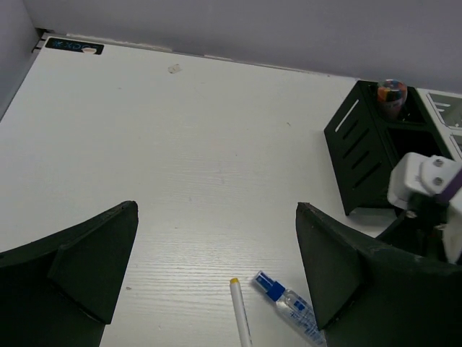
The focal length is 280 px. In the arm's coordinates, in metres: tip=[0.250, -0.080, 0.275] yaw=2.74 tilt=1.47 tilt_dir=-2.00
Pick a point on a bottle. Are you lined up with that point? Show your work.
Bottle: at (296, 311)
Where the gripper would land if lowered vertically: (181, 299)
Gap right in the image: about 0.149 m
Gap up in the image: about -0.012 m
Image right, in the arm's axes = (cos(yaw), sin(yaw)) = (cos(2.74), sin(2.74)) = (-0.920, 0.391)
Image up, in the arm's axes = (-sin(yaw), cos(yaw)) = (-0.391, -0.920)
Move = gap right * image right + gap up * image up = 0.149 * (-0.920, 0.391) + (-0.012) * (-0.391, -0.920) = (-0.132, 0.069) m
Goal = tip + move = (0.250, -0.080) + (-0.132, 0.069) = (0.118, -0.011) m
Distance to move = sqrt((-0.132)^2 + 0.069^2) = 0.149 m
Lined up (within 0.02 m)? 0.149 >= 0.02, so no
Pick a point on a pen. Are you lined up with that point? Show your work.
Pen: at (234, 285)
Where the gripper would land if lowered vertically: (181, 299)
Gap right in the image: about 0.069 m
Gap up in the image: about 0.019 m
Image right, in the arm's axes = (cos(yaw), sin(yaw)) = (cos(2.74), sin(2.74)) = (-0.920, 0.391)
Image up, in the arm's axes = (-sin(yaw), cos(yaw)) = (-0.391, -0.920)
Move = gap right * image right + gap up * image up = 0.069 * (-0.920, 0.391) + 0.019 * (-0.391, -0.920) = (-0.071, 0.009) m
Goal = tip + move = (0.250, -0.080) + (-0.071, 0.009) = (0.179, -0.071) m
Distance to move = sqrt((-0.071)^2 + 0.009^2) = 0.072 m
Lined up (within 0.02 m)? 0.072 >= 0.02, so no
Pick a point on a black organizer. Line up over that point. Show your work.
Black organizer: at (368, 144)
Where the gripper would land if lowered vertically: (181, 299)
Gap right in the image: about 0.256 m
Gap up in the image: about 0.210 m
Image right, in the arm's axes = (cos(yaw), sin(yaw)) = (cos(2.74), sin(2.74)) = (-0.920, 0.391)
Image up, in the arm's axes = (-sin(yaw), cos(yaw)) = (-0.391, -0.920)
Move = gap right * image right + gap up * image up = 0.256 * (-0.920, 0.391) + 0.210 * (-0.391, -0.920) = (-0.318, -0.093) m
Goal = tip + move = (0.250, -0.080) + (-0.318, -0.093) = (-0.068, -0.173) m
Distance to move = sqrt((-0.318)^2 + (-0.093)^2) = 0.331 m
Lined up before moving (within 0.02 m)? 0.331 >= 0.02, so no
